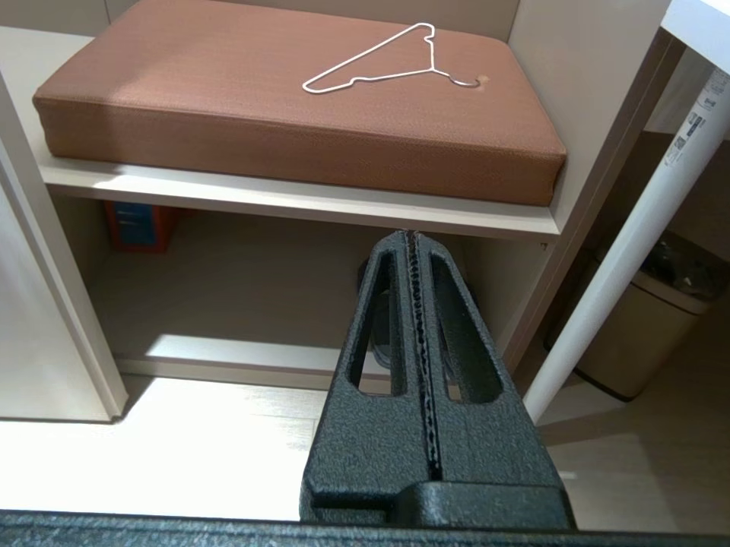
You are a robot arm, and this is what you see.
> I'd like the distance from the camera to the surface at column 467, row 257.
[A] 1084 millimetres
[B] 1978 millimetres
[A] 1084 millimetres
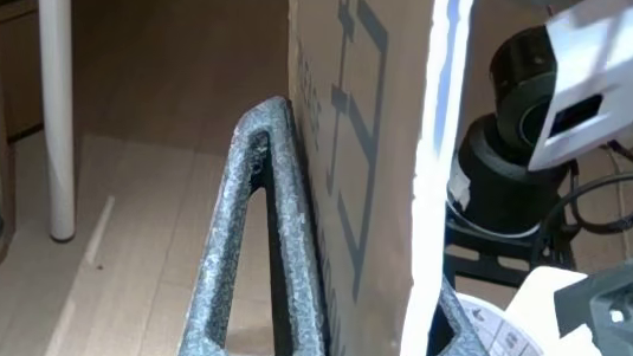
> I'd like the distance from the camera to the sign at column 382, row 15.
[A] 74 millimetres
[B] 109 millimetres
[A] 74 millimetres
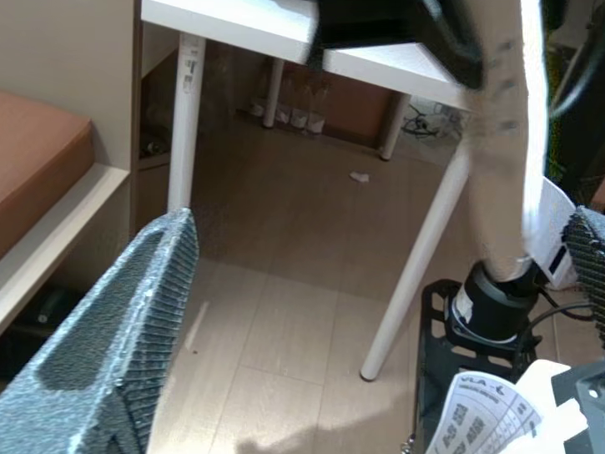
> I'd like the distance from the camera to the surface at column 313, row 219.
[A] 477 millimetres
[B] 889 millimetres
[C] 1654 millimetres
[C] 1654 millimetres
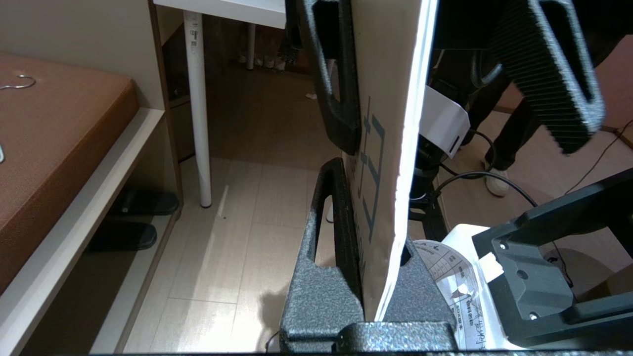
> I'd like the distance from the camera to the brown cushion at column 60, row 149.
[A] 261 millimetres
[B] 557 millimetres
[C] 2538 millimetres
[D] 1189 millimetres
[B] 557 millimetres
